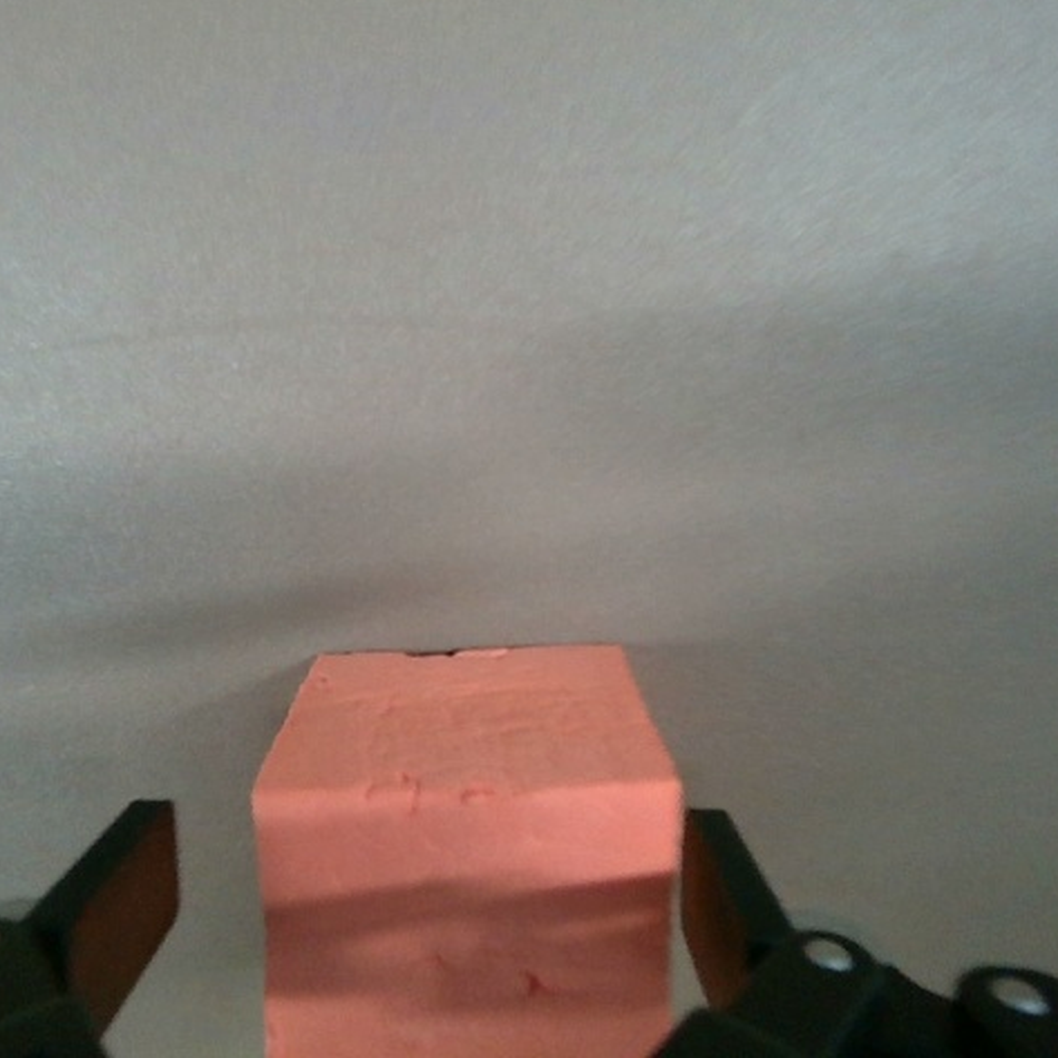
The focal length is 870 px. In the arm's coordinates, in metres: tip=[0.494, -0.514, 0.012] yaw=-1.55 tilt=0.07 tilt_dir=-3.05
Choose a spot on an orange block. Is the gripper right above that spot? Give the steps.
Orange block: pixel (468, 857)
Going straight down, the gripper lands at: (431, 858)
Offset right in the image ≈ 0.009 m
Offset up in the image ≈ 0.025 m
Image right, in the arm's axes = (cos(yaw), sin(yaw)) = (cos(-1.55), sin(-1.55)) = (0.021, -1.000)
Image up, in the arm's axes = (-sin(yaw), cos(yaw)) = (1.000, 0.021)
Move = offset right × image right + offset up × image up = 0.009 × (0.021, -1.000) + 0.025 × (1.000, 0.021) = (0.025, -0.008) m
Target = tip + move = (0.494, -0.514) + (0.025, -0.008) = (0.519, -0.522) m
Length of the move = √(0.025² + (-0.008)²) = 0.026 m
Lined up (within 0.02 m)? 0.026 ≥ 0.02, so no
